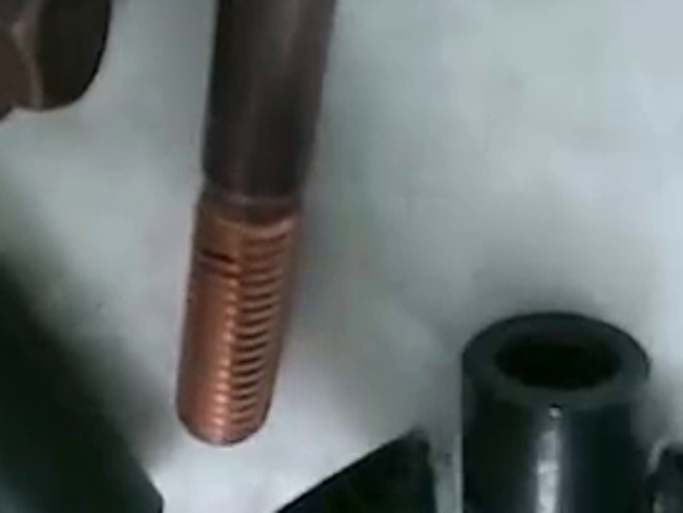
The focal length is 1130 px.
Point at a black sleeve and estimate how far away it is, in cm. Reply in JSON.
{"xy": [551, 466], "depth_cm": 10.9}
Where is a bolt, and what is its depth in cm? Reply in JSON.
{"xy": [263, 88], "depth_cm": 9.9}
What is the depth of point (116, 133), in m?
0.110
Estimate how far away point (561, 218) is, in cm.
11.0
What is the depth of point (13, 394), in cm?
11.4
